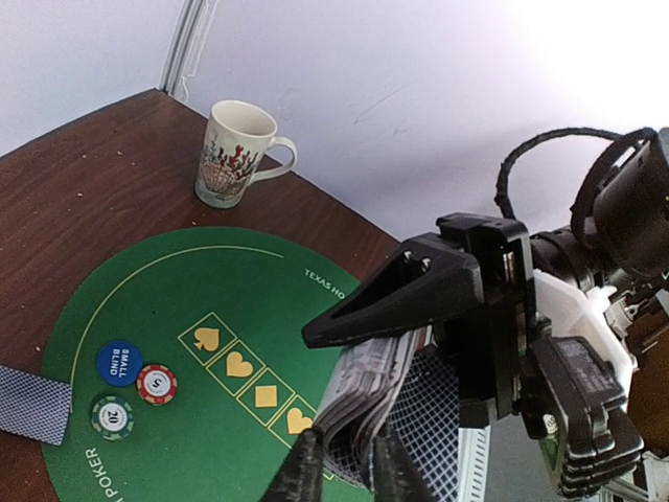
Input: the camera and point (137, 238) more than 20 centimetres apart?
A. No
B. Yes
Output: B
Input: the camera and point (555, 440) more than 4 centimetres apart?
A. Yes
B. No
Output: A
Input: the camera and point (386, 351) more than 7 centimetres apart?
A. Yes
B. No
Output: A
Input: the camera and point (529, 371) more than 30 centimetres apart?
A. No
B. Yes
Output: A
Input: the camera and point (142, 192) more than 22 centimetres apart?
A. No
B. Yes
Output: B
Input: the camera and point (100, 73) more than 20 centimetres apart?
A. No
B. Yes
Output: B
